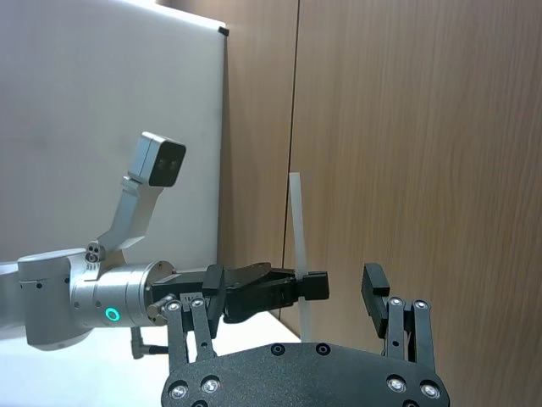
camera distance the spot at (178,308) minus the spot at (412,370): 3.9 cm
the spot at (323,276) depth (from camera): 25.4 cm
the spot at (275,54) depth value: 68.4 cm
